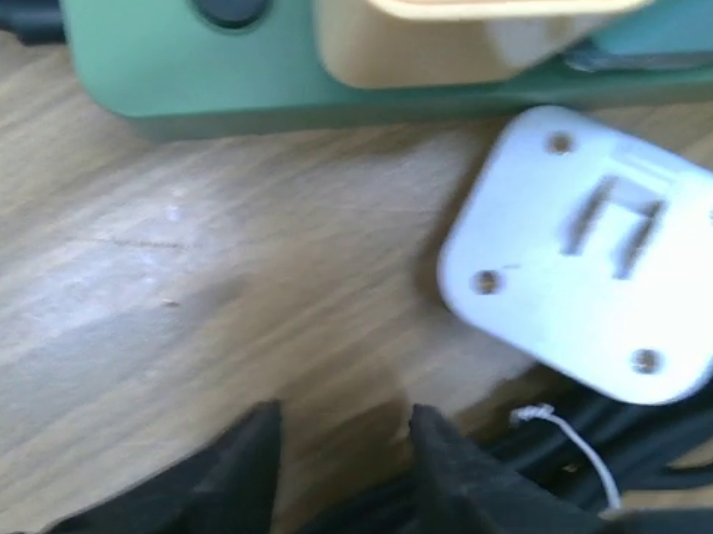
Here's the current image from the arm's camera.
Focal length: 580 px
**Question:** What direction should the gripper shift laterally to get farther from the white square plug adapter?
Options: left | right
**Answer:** left

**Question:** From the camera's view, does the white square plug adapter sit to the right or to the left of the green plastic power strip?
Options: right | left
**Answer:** right

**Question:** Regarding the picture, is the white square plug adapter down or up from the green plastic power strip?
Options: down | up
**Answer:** down

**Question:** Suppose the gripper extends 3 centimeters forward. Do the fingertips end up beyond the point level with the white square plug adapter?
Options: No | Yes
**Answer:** Yes

